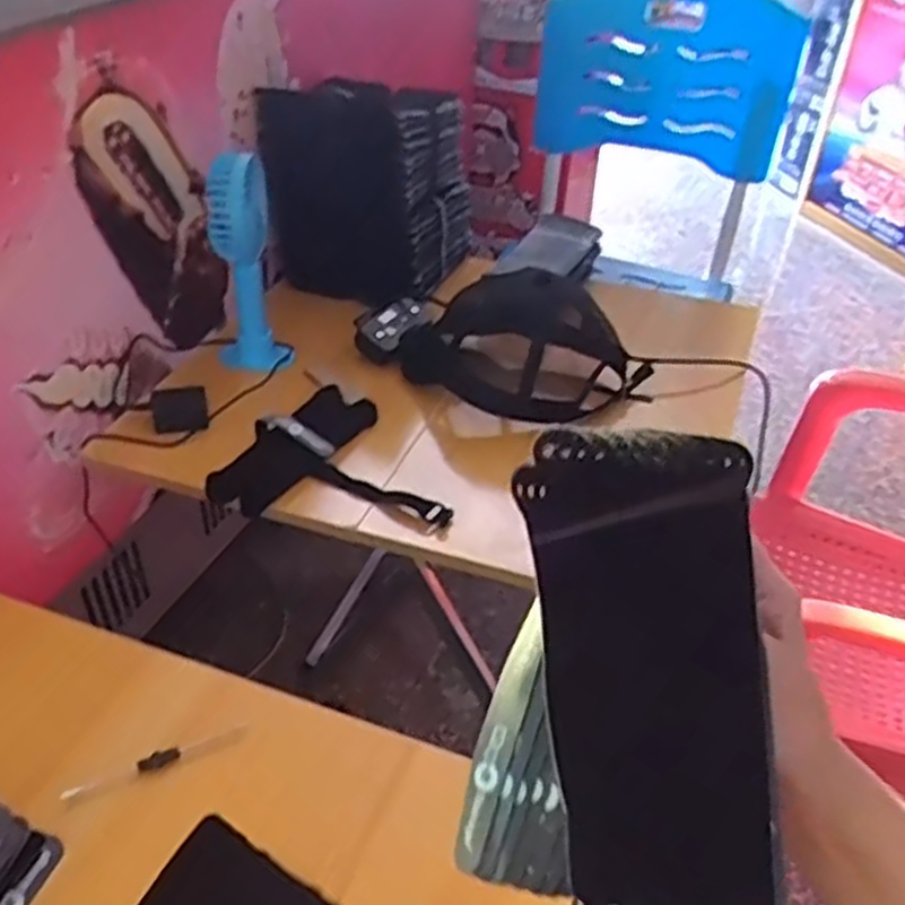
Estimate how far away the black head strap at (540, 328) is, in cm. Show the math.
Edge pixels: (399, 365), (653, 365)
True span: about 27.2 cm
Span in the image = 653 - 399 = 254 px
Focal length: about 880 px
Distance = focal length * true span / span in the image = 880 * 27.2 / 254 = 94.2 cm
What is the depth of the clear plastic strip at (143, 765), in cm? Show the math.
Edge pixels: (59, 797), (246, 729)
True span: about 12.4 cm
Span in the image = sqrt((246 - 59)^2 + (797 - 729)^2) = 199 px
Distance = focal length * true span / span in the image = 880 * 12.4 / 199 = 54.8 cm
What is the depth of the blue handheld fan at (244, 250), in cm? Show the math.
Edge pixels: (235, 152), (259, 373)
True span: about 23.3 cm
Span in the image = sqrt((259 - 235)^2 + (373 - 152)^2) = 222 px
Distance = focal length * true span / span in the image = 880 * 23.3 / 222 = 92.4 cm
